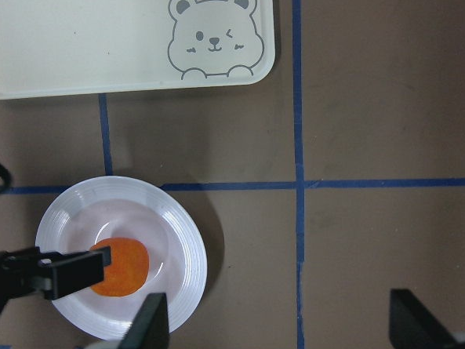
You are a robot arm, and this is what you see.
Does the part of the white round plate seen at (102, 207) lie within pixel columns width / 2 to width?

no

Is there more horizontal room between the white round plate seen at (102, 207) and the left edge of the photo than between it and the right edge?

no

